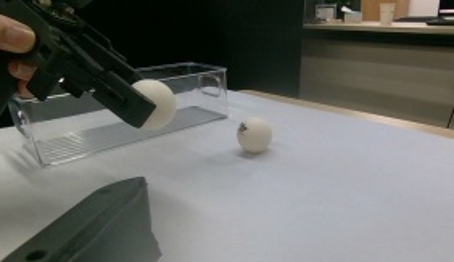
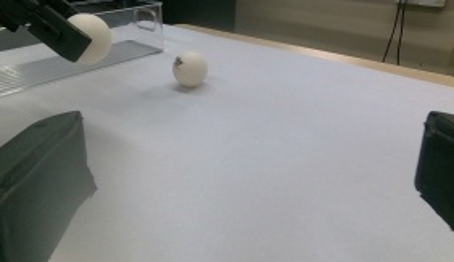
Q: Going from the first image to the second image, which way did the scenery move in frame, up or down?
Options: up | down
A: up
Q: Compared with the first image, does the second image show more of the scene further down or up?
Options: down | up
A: down
